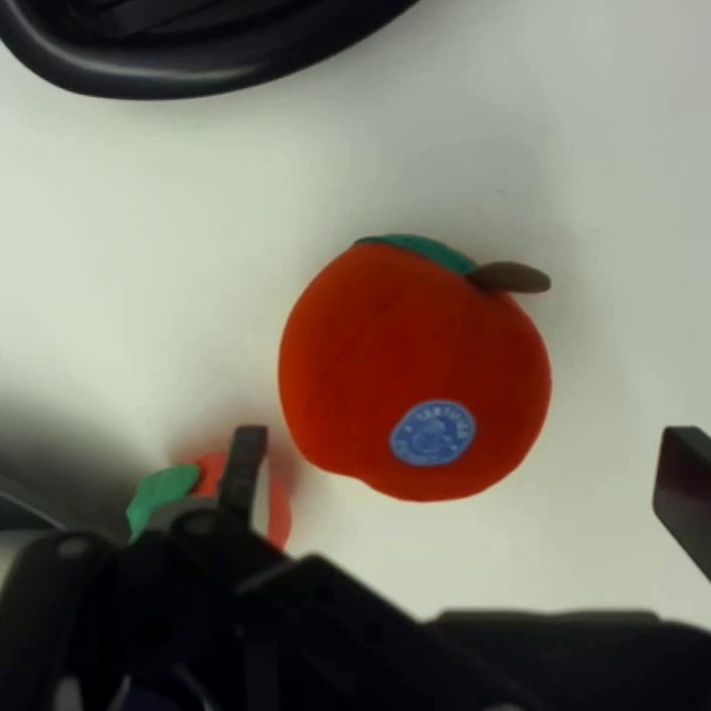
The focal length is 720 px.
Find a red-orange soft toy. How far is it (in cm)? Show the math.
Location: (412, 358)
Opposite edges: (285, 332), (547, 406)
Apparent size = sqrt((547 - 285)^2 + (406 - 332)^2) = 272 px
Actual size ≈ 7.8 cm
Depth = focal length * actual size / apparent size = 720 * 7.8 / 272 = 20.6 cm
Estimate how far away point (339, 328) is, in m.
0.201
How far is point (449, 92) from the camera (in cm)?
23.0
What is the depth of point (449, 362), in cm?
19.3
